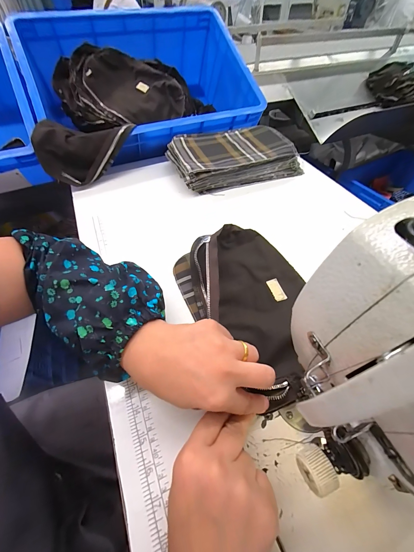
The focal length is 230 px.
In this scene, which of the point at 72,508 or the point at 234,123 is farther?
the point at 234,123

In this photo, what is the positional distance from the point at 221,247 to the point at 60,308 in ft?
0.78

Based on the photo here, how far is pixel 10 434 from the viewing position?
0.815ft

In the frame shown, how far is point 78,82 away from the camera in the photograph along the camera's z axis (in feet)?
1.77

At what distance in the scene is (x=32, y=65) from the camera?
573 mm

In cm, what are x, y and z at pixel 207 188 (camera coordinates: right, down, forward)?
(0.1, -18.3, 48.5)

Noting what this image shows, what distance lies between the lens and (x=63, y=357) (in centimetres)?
81.5

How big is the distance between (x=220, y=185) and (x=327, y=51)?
40.05 inches

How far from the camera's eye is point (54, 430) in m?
0.35

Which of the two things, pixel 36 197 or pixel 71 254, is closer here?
pixel 71 254

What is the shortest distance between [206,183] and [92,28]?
1.675 feet

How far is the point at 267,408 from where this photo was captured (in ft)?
0.80

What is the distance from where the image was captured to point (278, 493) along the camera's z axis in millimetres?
208

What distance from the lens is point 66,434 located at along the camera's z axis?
13.88 inches

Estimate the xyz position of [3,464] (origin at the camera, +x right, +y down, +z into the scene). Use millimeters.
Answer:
(-204, 188, 231)

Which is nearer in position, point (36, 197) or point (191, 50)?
point (36, 197)

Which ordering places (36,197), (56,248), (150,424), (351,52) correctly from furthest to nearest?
(351,52) > (36,197) > (56,248) > (150,424)

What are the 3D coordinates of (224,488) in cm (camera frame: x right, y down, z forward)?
(1.1, 14.2, 15.4)

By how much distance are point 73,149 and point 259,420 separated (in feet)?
1.83

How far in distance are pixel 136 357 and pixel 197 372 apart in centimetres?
5.9

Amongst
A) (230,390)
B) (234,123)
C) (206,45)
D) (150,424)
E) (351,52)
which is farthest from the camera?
(351,52)

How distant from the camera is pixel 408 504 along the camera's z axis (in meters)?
0.20

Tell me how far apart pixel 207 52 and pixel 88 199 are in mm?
624
